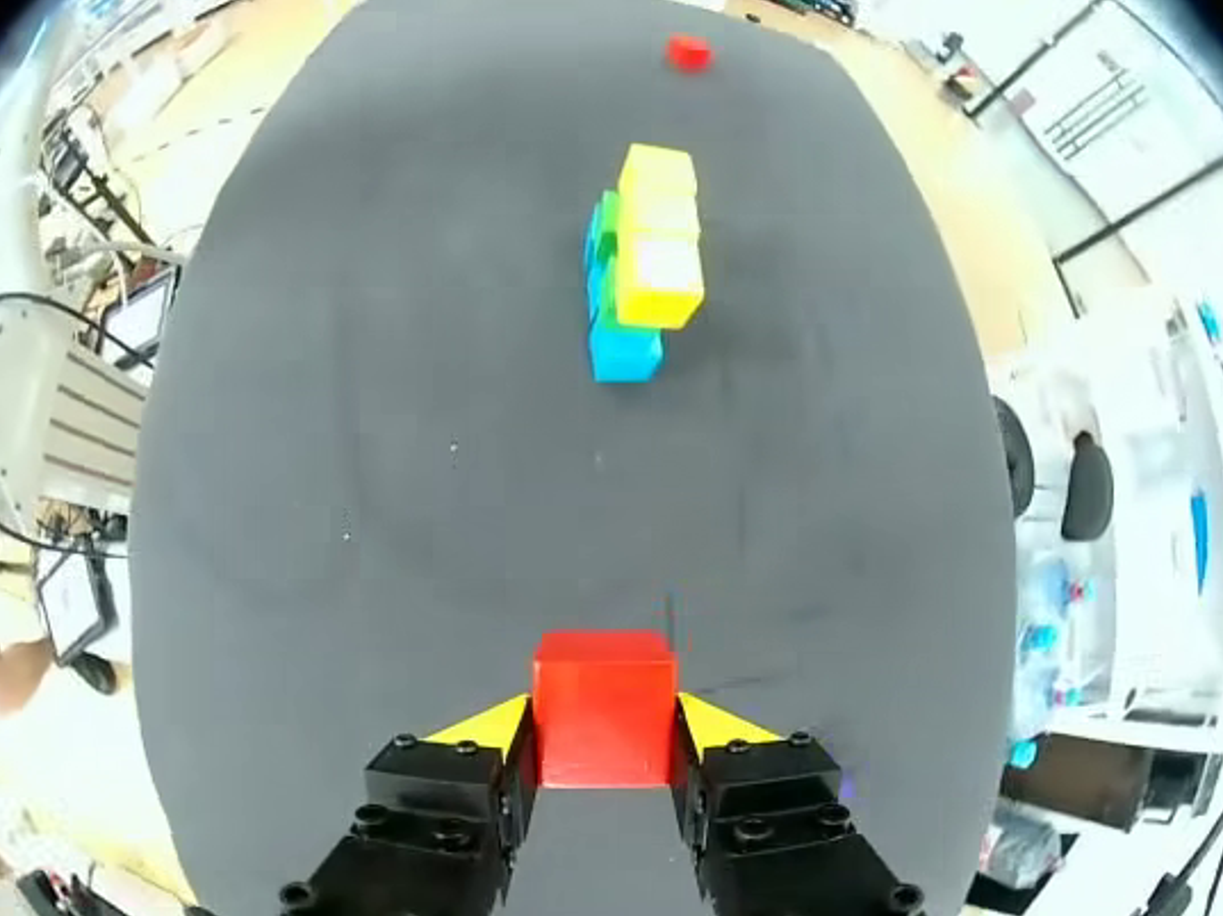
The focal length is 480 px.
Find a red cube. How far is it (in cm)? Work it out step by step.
Pixel: (604, 709)
Endpoints: (531, 709), (675, 709)
Span in pixels = 675 − 531 = 144 px
Actual span ≈ 3.0 cm
Distance = focal length × actual span / span in pixels = 480 × 3.0 / 144 = 10.0 cm
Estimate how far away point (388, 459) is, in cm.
22.8
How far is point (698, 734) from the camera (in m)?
0.082
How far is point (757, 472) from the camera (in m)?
0.270
